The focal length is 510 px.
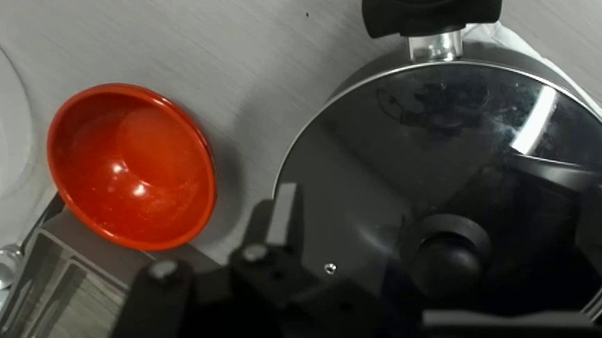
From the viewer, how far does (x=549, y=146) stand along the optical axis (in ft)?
0.97

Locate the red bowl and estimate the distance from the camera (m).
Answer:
[132,165], 0.526 m

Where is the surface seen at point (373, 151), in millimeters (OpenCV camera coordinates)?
(47, -12, 325)

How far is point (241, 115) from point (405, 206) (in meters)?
0.21

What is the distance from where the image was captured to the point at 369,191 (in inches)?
13.22

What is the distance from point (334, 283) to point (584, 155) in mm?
260

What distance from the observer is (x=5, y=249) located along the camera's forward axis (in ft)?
2.02

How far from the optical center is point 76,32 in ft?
1.61

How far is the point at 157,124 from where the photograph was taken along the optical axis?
1.644ft

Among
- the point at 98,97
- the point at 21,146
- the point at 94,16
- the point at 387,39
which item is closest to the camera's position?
the point at 387,39

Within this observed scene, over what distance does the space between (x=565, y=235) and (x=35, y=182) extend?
20.51 inches

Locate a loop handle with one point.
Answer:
[430, 14]

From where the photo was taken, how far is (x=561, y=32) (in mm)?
386

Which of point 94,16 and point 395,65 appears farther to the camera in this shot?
point 94,16

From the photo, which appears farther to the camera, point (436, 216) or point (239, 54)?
point (239, 54)

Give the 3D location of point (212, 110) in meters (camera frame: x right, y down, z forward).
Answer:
(-0.083, -0.056, 0.490)

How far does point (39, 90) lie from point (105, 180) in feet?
0.37

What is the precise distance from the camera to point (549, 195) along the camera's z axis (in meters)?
0.30

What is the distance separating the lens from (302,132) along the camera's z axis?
0.34 meters

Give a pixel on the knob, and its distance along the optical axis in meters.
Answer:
(448, 254), 0.301 meters
